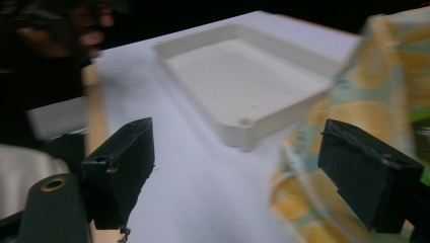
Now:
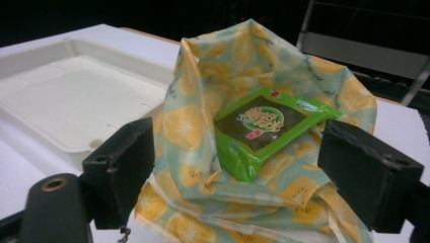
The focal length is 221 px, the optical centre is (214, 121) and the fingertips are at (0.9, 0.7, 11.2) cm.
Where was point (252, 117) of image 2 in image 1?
out of view
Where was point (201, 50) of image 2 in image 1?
[401, 31]
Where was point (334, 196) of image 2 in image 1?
out of view
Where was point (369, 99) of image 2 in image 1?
out of view
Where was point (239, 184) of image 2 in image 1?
out of view
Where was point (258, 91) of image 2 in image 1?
out of view
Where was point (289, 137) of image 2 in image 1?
out of view
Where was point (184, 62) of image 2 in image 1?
[370, 46]
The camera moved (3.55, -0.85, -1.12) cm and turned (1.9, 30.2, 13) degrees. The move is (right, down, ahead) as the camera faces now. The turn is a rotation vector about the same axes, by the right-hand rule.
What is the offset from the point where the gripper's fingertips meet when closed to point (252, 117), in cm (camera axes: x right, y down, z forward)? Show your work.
In image 1: out of view, so can't triangulate
Depth by eye ≈ 28.7 cm
Right of the camera ≈ 4.8 cm
Down from the camera ≈ -0.4 cm
From the fingertips = (right, down, depth) - fingertips = (4.8, -0.4, 28.7) - (0.9, 0.7, 11.2) = (3.9, -1.1, 17.5) cm
Between the fingers? no
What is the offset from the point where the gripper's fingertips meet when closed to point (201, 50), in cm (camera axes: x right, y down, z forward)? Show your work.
In image 1: (401, 31)
Lens distortion: small
With the camera's turn undone = (401, 31) rotated by (-1.9, -30.2, -13) degrees = (236, 38)
Parallax in x = 236 - 201 = 35 px
Pixels from centre = 236 - 214 = 22 px
Depth = (focal length * move right - pixels from centre * move ahead) / parallax = (221 * 3.55 - 22 * (-1.12)) / 35 = (784.55 - (-24.64)) / 35 = 809.19 / 35 = 23.1 cm
Right of the camera = (x - centre x) * depth / focal length = (201 - 214) * 23.1 / 221 = -1.4 cm
Down from the camera = (y - centre y) * depth / focal length = (50 - 121) * 23.1 / 221 = -7.4 cm
From the fingertips = (right, down, depth) - fingertips = (-1.4, -7.4, 23.1) - (0.9, 0.7, 11.2) = (-2.3, -8.1, 11.9) cm
Between the fingers? no
